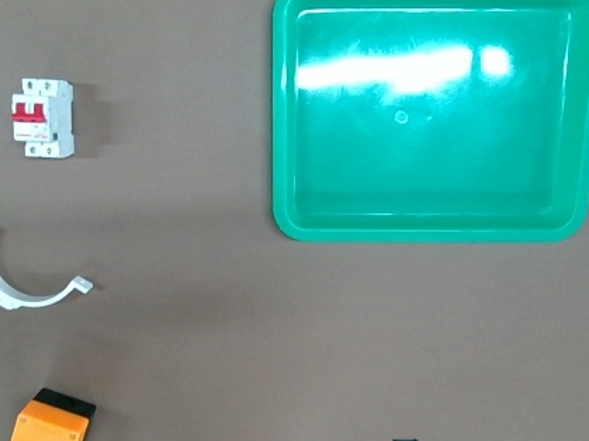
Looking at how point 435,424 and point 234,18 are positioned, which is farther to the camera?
point 435,424

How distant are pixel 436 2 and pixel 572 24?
5.61 inches

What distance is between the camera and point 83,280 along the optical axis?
60.8 centimetres

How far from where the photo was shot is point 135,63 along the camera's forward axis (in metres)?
0.58

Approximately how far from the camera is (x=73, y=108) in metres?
0.58

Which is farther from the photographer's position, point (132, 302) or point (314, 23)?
point (132, 302)

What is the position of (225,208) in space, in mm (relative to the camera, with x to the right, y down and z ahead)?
(-77, -13, 604)

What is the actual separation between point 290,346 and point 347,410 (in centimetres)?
10.9

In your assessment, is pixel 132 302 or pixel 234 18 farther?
pixel 132 302

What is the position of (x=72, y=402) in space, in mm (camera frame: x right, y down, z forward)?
(-270, 221, 634)

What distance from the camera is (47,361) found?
632mm

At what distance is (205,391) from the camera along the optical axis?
0.64m

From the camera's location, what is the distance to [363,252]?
61.6 centimetres

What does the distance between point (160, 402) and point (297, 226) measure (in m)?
0.28

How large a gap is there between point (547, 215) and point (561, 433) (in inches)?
10.80

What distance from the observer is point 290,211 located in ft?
1.92

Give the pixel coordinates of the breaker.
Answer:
(41, 120)

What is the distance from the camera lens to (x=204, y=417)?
64.8cm
